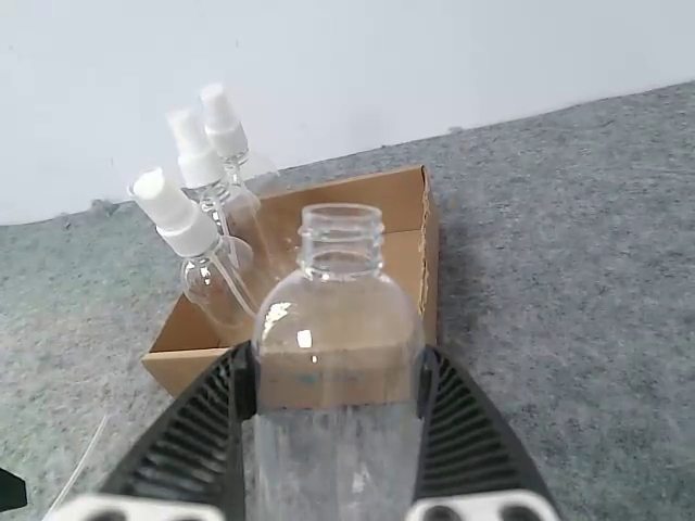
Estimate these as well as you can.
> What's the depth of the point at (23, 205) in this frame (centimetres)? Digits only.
60.0
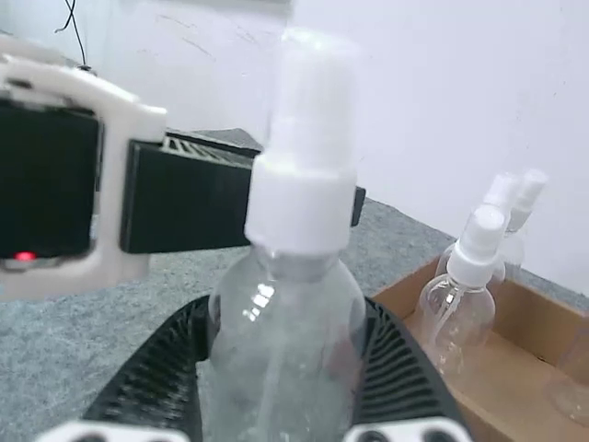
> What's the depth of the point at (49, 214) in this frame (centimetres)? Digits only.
8.0
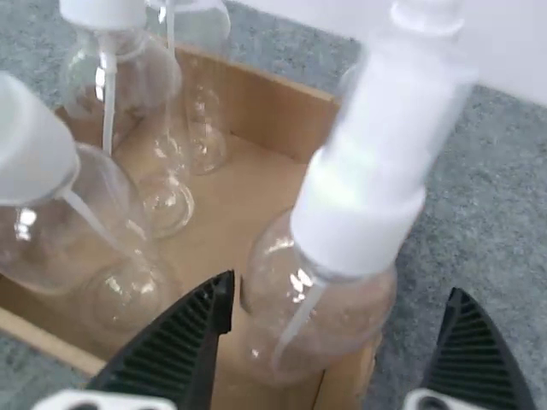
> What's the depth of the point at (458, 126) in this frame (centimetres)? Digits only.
27.3
